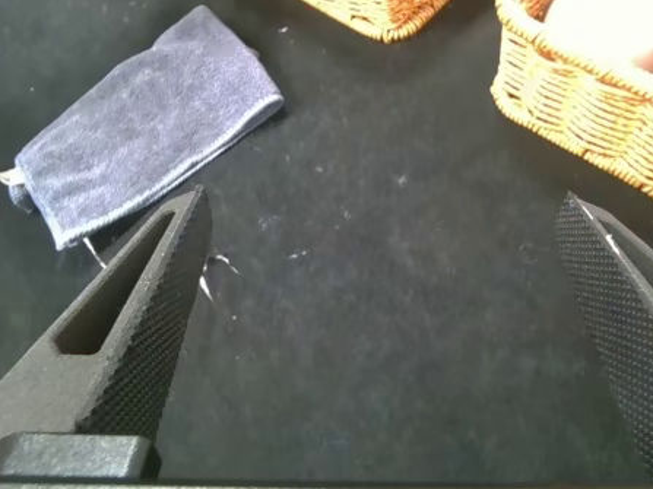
Query: The length of the grey towel is what in inches?
Result: 6.7
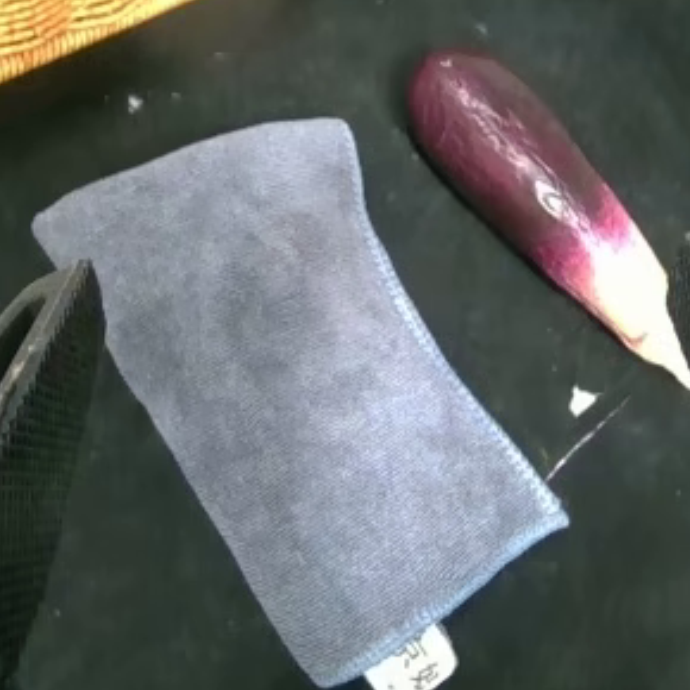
Query: The length of the cloth is what in inches?
Result: 6.6
